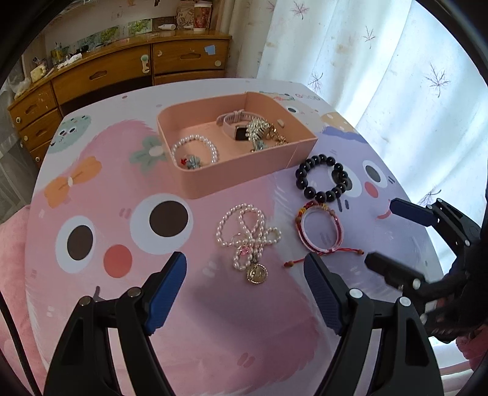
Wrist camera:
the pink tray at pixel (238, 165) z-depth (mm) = 186
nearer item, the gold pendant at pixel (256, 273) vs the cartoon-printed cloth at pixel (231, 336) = cartoon-printed cloth
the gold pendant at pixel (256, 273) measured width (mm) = 20
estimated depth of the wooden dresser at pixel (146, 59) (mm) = 518
